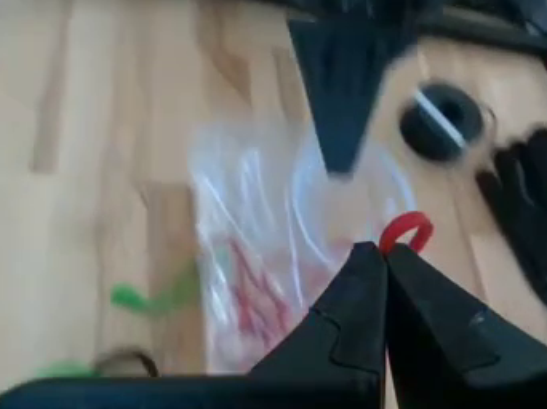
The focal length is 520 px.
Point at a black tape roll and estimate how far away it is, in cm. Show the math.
Position in the image: (445, 112)
Edges: (417, 152), (466, 93)
Span in pixels = sqrt((466 - 417)^2 + (152 - 93)^2) = 77 px
Real span ≈ 7.2 cm
Distance = focal length * real span / span in pixels = 520 * 7.2 / 77 = 48.6 cm
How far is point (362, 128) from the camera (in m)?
0.244
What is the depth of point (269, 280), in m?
0.347
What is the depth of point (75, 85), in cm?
36.2
